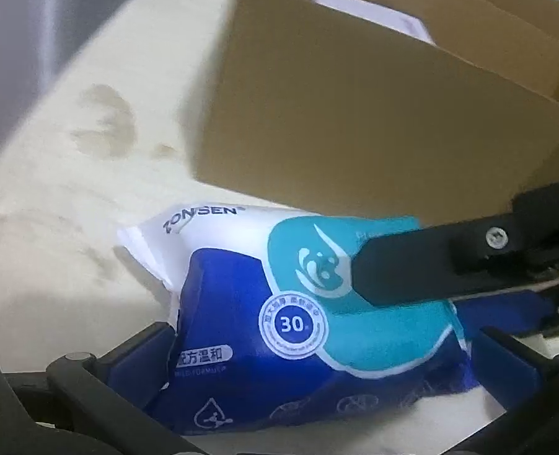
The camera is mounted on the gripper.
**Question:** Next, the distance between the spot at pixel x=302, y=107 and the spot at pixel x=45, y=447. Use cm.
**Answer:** 18.0 cm

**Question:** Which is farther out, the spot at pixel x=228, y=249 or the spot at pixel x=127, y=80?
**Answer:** The spot at pixel x=127, y=80

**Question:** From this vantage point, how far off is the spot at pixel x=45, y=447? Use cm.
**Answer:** 6.0 cm

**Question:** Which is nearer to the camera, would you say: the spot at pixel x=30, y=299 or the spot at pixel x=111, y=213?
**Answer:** The spot at pixel x=30, y=299

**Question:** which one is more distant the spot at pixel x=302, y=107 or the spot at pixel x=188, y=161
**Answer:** The spot at pixel x=188, y=161

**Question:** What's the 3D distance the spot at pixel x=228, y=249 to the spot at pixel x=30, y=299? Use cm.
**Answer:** 12.8 cm

